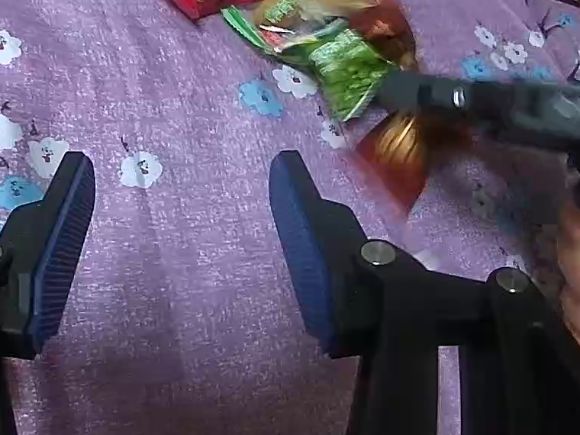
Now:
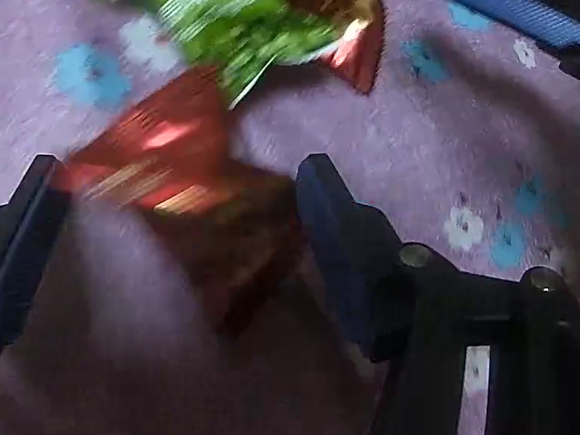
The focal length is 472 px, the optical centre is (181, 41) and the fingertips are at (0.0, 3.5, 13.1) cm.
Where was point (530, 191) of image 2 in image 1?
[523, 184]
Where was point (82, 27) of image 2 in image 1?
[250, 70]
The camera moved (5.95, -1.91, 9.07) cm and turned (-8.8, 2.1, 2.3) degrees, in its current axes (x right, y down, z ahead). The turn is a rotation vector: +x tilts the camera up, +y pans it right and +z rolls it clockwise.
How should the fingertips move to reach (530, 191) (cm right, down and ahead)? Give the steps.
In image 1: (523, 184)
Lens distortion: too large to triangulate
Depth by eye: about 15.8 cm
Right of the camera: about 15.5 cm
Down from the camera: about 6.7 cm
From the fingertips = (right, down, depth) - fingertips = (15.5, 6.7, 15.8) - (0.0, 3.5, 13.1) = (15.5, 3.2, 2.7) cm
Is that point where the fingertips would close? no
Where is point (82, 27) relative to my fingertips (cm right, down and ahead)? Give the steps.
In image 1: (250, 70)
Lens distortion: small
With the camera's turn undone = (250, 70) rotated by (8.8, -2.1, -2.3) degrees = (232, -5)
Disparity in x = 232 - 82 = 150 px
Pixels from centre = 232 - 181 = 51 px
Depth = (focal length * move right - pixels from centre * move ahead) / disparity = (472 * 5.95 - 51 * 9.07) / 150 = (2808.4 - 462.57) / 150 = 2345.83 / 150 = 15.6 cm
Right of the camera = (x - centre x) * depth / focal length = (82 - 181) * 15.6 / 472 = -3.3 cm
Down from the camera = (y - centre y) * depth / focal length = (27 - 41) * 15.6 / 472 = -0.5 cm
From the fingertips = (right, down, depth) - fingertips = (-3.3, -0.5, 15.6) - (0.0, 3.5, 13.1) = (-3.3, -4.0, 2.5) cm
Is that point where the fingertips would close? no
